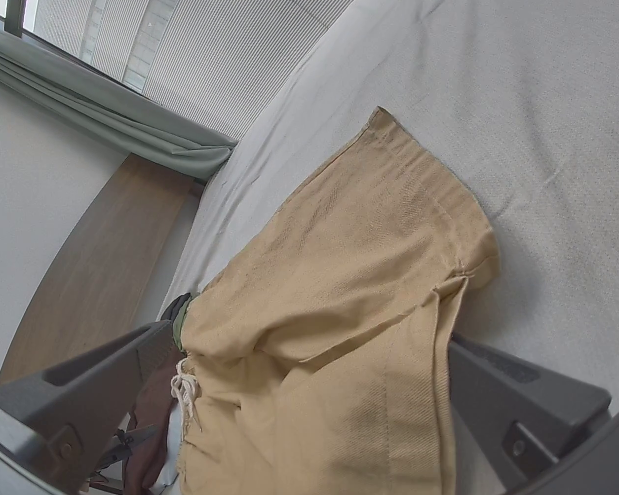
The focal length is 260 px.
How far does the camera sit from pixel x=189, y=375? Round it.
I'd say 35 cm.

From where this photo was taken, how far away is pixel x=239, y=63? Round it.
It's about 91 cm away.

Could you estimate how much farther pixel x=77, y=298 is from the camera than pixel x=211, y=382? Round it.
45 cm farther.

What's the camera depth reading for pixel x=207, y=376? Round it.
It's 31 cm away.

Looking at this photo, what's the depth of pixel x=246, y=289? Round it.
Estimated at 29 cm.

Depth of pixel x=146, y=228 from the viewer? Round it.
It's 104 cm away.

